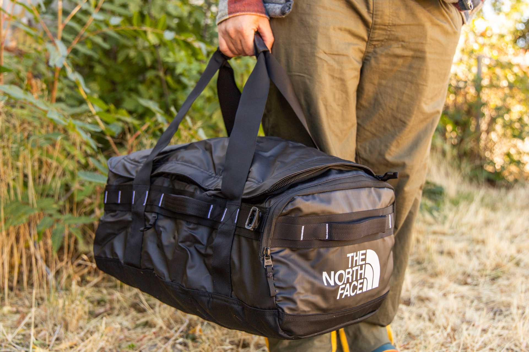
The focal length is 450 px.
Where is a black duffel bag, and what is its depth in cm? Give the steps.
Pixel: (250, 220)
Opposite edges: (108, 176), (392, 267)
Span in pixels = sqrt((392 - 108)^2 + (267 - 176)^2) = 298 px
Physical span ≈ 48.0 cm
Depth = focal length * physical span / span in pixels = 450 * 48.0 / 298 = 72.5 cm
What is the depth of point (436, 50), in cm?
82.2
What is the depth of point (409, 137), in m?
0.87
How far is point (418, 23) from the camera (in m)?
0.79
